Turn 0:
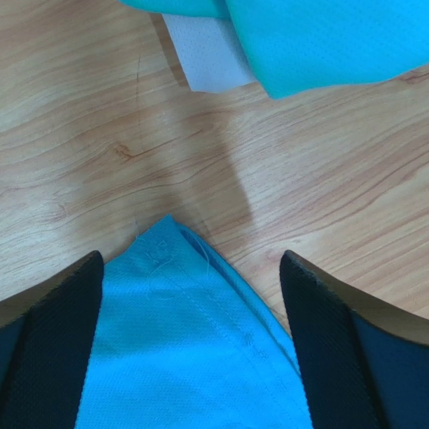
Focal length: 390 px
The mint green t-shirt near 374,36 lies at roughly 10.7 centimeters from the camera.
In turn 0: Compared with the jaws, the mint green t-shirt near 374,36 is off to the right.
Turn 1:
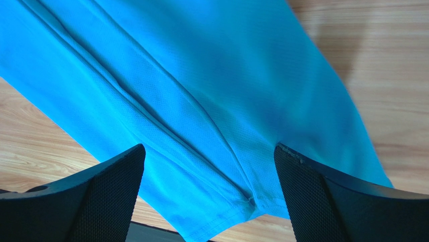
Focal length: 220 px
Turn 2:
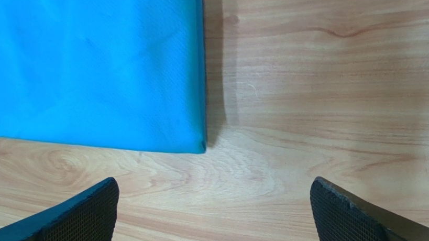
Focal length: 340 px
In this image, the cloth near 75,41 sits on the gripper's left.
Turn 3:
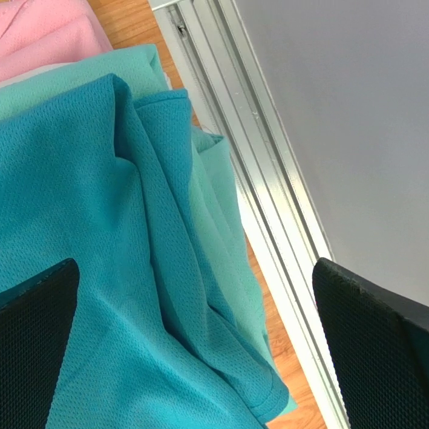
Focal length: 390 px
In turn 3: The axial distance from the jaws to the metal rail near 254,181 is 12.8 centimeters.
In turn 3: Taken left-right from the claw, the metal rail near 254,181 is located 4.2 centimeters to the right.
